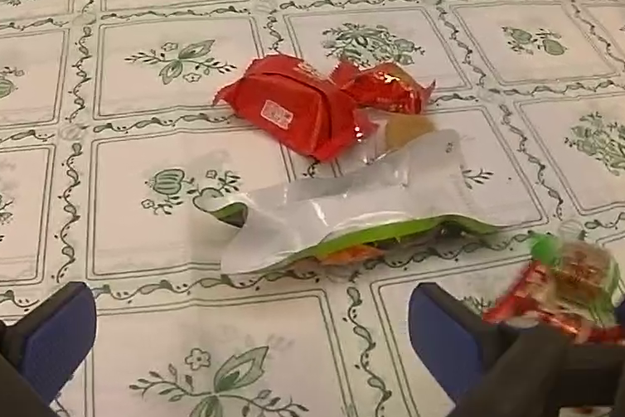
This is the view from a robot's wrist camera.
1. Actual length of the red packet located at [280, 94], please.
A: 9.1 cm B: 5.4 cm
B
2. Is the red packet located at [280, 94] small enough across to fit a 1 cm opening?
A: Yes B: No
B
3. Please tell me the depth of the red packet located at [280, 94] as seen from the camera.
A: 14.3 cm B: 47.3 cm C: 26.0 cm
C
